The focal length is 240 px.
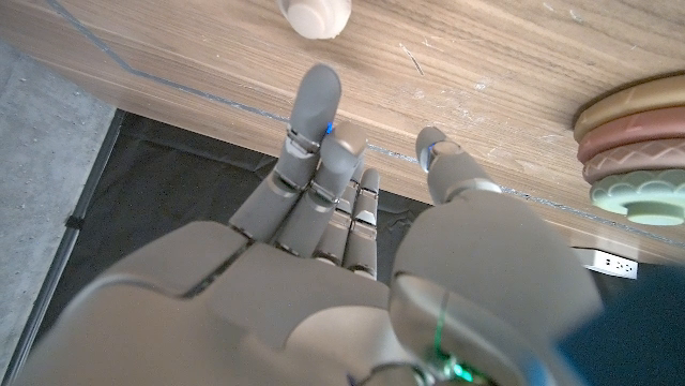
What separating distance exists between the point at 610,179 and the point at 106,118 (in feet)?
2.914

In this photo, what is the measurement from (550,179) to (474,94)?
215 mm

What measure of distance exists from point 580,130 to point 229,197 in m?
0.623

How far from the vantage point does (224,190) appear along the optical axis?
0.590 m

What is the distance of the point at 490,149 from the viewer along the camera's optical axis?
0.299 meters

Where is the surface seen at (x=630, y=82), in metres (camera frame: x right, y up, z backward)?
(0.194, 0.075, -0.163)

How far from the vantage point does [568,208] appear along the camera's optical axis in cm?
42.0

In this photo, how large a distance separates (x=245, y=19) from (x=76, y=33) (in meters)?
0.269

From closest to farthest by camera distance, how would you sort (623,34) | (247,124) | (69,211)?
(623,34) < (247,124) < (69,211)

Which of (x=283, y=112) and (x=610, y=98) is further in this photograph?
(x=283, y=112)

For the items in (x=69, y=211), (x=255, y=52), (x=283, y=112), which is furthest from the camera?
(x=69, y=211)

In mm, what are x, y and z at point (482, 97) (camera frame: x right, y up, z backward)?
(122, 86, -214)

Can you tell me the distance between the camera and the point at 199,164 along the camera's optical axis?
591 millimetres

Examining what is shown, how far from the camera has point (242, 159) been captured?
0.600m

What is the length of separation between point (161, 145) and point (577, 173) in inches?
31.73

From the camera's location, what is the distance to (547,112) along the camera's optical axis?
211 millimetres

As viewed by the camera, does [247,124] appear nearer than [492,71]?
No

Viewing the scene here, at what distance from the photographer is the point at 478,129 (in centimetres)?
26.2

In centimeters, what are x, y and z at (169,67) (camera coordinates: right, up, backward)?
(-23.1, 16.2, -31.2)

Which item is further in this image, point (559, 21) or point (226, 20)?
point (226, 20)

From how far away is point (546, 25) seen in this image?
0.143 meters

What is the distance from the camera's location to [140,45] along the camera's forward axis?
28.1cm

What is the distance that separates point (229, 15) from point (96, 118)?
60.1 centimetres
